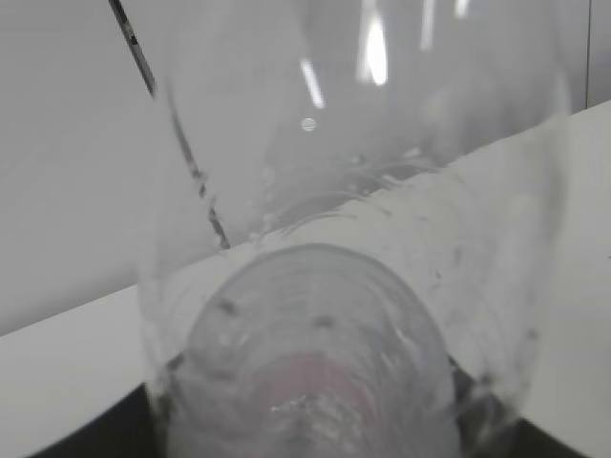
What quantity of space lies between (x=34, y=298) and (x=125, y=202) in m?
0.114

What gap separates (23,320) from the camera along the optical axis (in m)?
0.401

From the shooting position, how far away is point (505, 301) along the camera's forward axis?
0.936ft

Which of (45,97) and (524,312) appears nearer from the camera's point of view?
(524,312)

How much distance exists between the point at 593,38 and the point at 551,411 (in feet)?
1.226

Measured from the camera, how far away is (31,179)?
0.351 meters

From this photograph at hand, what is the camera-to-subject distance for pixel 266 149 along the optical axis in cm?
36.0

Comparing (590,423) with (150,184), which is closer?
(590,423)

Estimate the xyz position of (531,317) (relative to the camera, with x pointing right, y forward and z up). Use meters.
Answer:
(0.130, 0.272, -0.060)

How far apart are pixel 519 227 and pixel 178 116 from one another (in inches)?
10.20

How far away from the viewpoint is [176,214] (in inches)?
14.43

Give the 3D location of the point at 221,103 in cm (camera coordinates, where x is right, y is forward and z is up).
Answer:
(-6.2, 35.0, 8.2)

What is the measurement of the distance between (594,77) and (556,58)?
61mm

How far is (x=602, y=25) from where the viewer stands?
0.438 metres

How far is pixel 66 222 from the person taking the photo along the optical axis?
0.374 metres

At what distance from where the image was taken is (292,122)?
1.184 ft

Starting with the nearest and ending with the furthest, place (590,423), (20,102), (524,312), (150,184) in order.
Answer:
(590,423) < (524,312) < (20,102) < (150,184)

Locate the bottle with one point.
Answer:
(315, 286)
